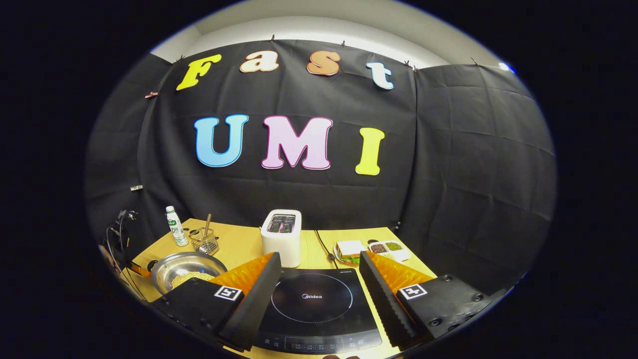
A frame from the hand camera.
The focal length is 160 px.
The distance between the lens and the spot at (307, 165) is 84.8 centimeters.
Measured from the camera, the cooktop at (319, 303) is 27.9 centimeters away.
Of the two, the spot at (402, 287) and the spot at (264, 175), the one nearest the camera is the spot at (402, 287).
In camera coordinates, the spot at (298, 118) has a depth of 79.0 centimeters.
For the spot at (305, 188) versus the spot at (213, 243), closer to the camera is the spot at (213, 243).
